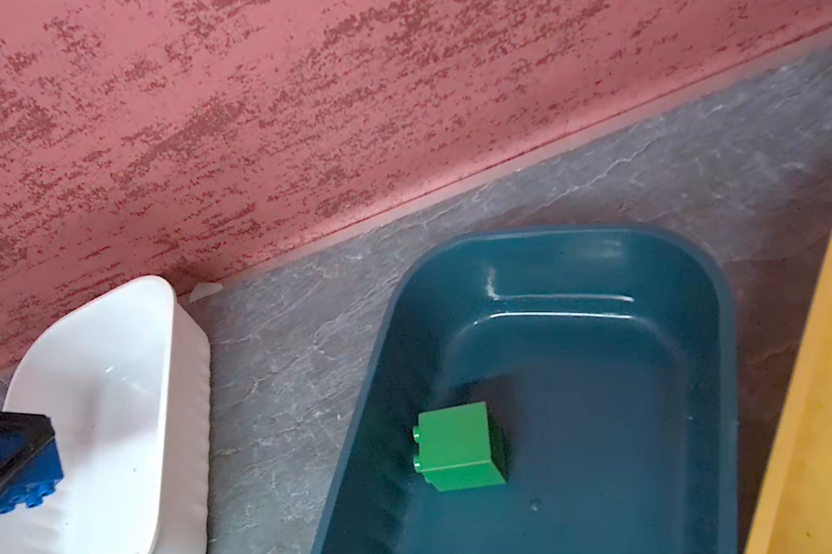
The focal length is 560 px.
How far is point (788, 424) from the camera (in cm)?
20.3
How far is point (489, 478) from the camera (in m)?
0.294
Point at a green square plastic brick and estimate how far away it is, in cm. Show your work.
Location: (457, 434)
Endpoints: (417, 453), (502, 441)
Size in pixels = √((502 − 417)² + (453 − 441)²) = 86 px
True size ≈ 4.5 cm
Depth = focal length × true size ÷ size in pixels = 560 × 4.5 ÷ 86 = 29.3 cm
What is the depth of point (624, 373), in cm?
30.2
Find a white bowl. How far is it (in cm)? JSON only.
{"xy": [114, 372], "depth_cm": 49.7}
